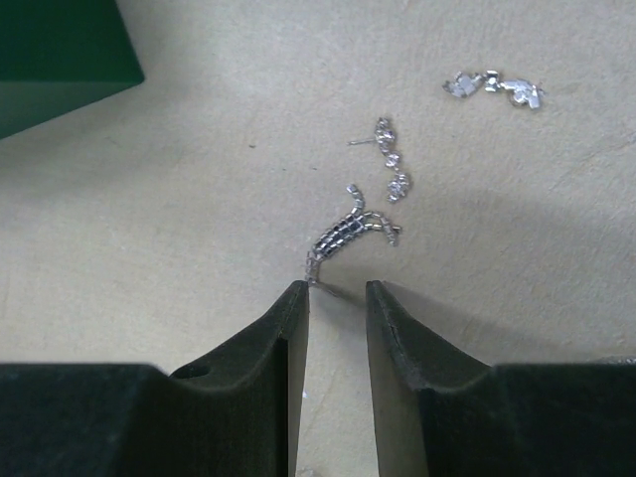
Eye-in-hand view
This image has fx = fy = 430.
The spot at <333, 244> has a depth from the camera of 0.152m.
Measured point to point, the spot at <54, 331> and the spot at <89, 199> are 0.081m apart.
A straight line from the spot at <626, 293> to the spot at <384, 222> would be 0.076m long.
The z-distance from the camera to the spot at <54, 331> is 0.219m.
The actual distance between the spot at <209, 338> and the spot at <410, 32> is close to 0.140m.
